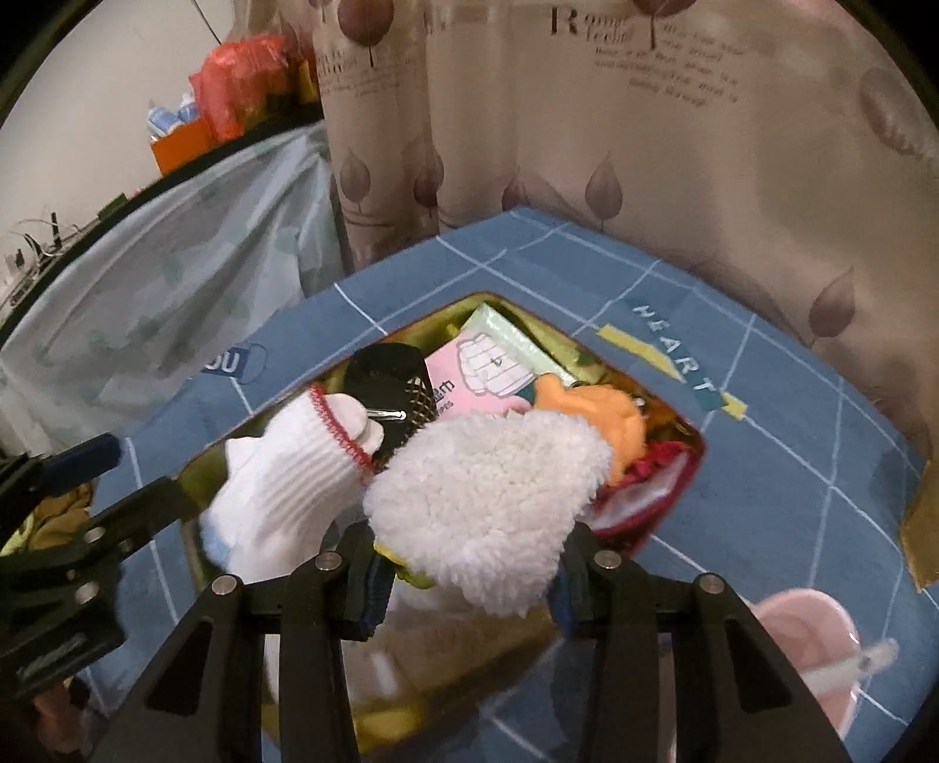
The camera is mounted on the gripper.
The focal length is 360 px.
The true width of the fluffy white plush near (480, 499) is 4.9 centimetres.
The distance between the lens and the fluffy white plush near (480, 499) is 8.4 centimetres.
